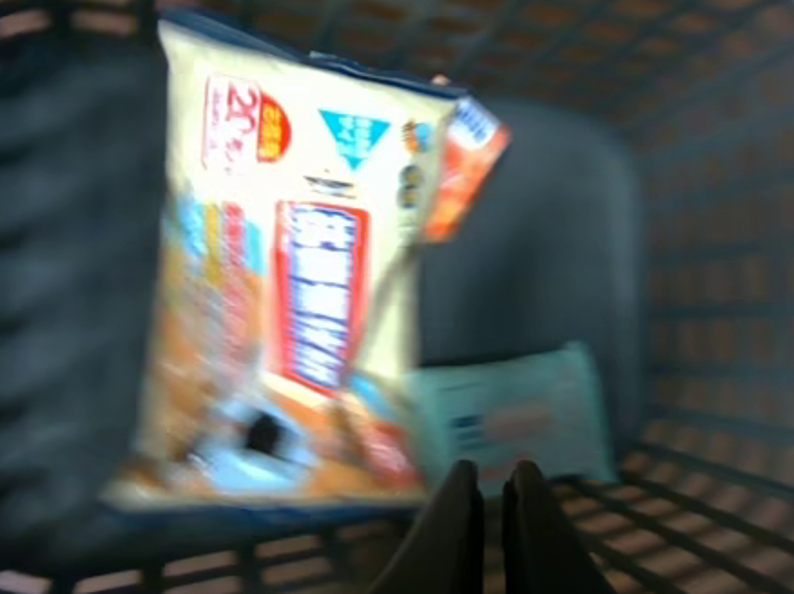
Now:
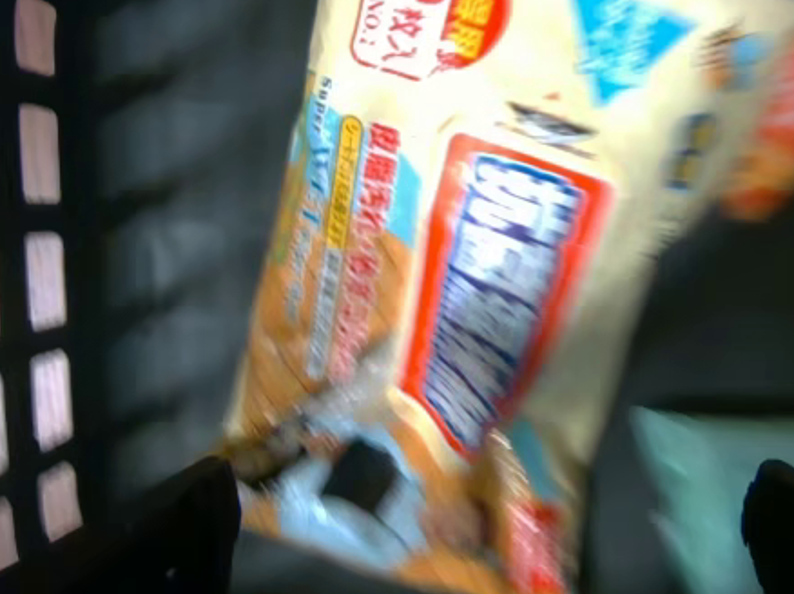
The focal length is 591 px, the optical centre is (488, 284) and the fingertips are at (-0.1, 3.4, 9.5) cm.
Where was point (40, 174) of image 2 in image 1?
out of view
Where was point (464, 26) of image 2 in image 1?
[268, 142]
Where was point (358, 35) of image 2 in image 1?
[205, 154]
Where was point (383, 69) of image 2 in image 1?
[225, 172]
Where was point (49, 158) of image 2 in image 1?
out of view
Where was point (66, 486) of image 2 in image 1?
out of view
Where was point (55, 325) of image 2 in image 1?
out of view
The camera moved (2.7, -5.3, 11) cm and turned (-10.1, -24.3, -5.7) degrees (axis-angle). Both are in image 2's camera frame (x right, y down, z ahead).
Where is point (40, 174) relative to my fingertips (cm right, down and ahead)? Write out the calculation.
Match in image 1: out of view, so can't triangulate
Depth by eye: about 16.4 cm
Right of the camera: about -12.6 cm
Down from the camera: about -3.1 cm
Offset = (right, down, depth) - fingertips = (-12.6, -3.1, 16.4) - (-0.1, 3.4, 9.5) = (-12.5, -6.5, 6.9) cm
Between the fingers? no
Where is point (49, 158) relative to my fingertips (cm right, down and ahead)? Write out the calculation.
Match in image 1: out of view, so can't triangulate
Depth by eye: about 16.7 cm
Right of the camera: about -12.6 cm
Down from the camera: about -3.6 cm
Offset = (right, down, depth) - fingertips = (-12.6, -3.6, 16.7) - (-0.1, 3.4, 9.5) = (-12.5, -7.0, 7.2) cm
Between the fingers? no
